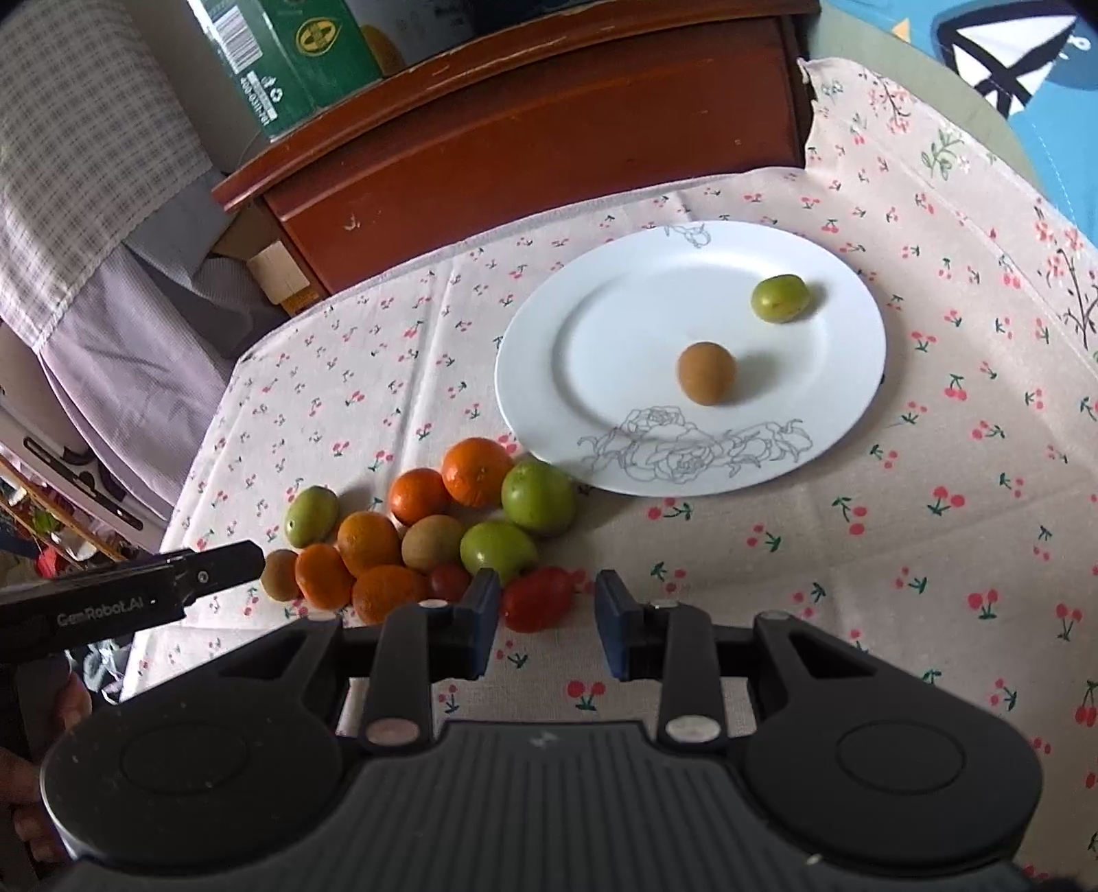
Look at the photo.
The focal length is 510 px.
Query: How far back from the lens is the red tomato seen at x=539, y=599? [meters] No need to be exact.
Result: Looks like 0.18 meters.
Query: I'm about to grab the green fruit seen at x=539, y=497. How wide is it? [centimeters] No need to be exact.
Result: About 3 centimeters across.
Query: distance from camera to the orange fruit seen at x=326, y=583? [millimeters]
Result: I'd say 211 millimeters.
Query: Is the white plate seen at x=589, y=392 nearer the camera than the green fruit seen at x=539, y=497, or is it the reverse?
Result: That's the green fruit.
